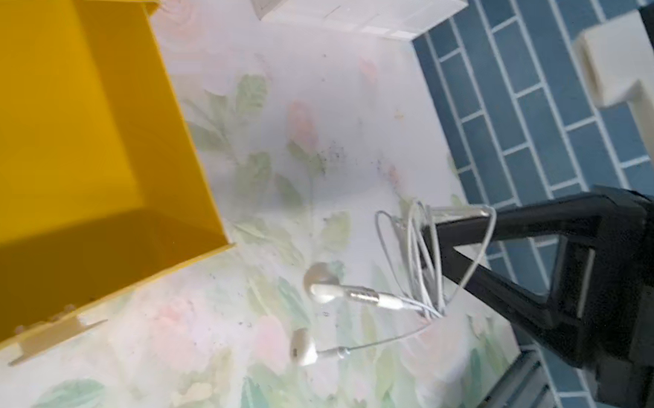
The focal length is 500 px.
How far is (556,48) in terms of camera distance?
67.2cm

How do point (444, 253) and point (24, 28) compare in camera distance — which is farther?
point (24, 28)

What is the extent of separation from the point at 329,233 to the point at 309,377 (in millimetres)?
115

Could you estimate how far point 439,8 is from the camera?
24.91 inches

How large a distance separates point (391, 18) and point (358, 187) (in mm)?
219

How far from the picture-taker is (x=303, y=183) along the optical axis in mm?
429

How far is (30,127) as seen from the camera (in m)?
0.252

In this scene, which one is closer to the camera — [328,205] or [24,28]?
[24,28]

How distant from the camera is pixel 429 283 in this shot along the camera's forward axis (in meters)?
0.238

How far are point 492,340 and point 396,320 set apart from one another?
8.11 inches

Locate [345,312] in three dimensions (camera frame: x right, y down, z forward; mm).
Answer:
(13, 84, 427)

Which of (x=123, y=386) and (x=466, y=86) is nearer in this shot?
(x=123, y=386)

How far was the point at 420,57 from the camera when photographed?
76.9cm

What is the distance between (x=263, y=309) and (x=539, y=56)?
52.7 centimetres

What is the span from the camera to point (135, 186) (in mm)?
295

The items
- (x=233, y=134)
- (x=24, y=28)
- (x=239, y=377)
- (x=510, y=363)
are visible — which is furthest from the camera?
(x=510, y=363)

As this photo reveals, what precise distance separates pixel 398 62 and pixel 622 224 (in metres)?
0.487

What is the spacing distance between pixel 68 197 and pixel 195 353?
11.4 centimetres

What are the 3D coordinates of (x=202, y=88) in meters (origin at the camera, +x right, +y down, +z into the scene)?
(-0.096, -0.081, 0.366)

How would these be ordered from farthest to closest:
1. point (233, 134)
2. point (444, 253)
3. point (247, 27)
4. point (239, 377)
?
1. point (247, 27)
2. point (233, 134)
3. point (239, 377)
4. point (444, 253)

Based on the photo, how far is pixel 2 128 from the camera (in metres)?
0.240

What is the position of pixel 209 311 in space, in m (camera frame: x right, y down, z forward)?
(-0.077, 0.064, 0.318)

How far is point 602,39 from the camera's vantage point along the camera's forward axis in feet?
0.679
